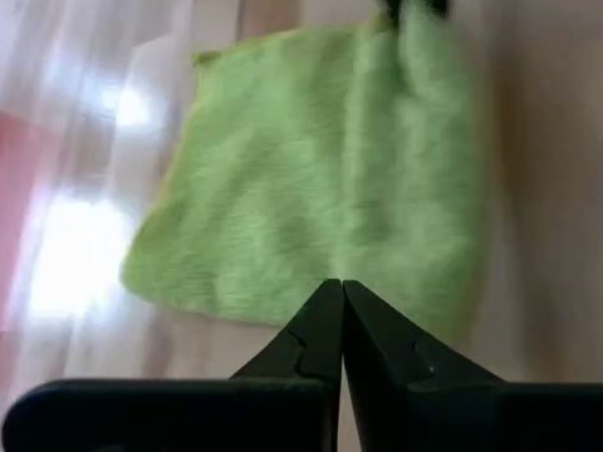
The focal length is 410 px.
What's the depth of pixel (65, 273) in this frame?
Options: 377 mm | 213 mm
213 mm
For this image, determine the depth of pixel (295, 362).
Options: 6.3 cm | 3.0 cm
6.3 cm
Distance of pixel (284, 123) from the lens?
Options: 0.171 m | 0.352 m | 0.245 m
0.171 m
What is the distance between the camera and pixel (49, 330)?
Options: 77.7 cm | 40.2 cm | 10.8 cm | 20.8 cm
20.8 cm
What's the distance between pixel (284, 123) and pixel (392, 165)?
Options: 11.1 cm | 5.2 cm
5.2 cm
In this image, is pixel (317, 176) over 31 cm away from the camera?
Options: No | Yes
No
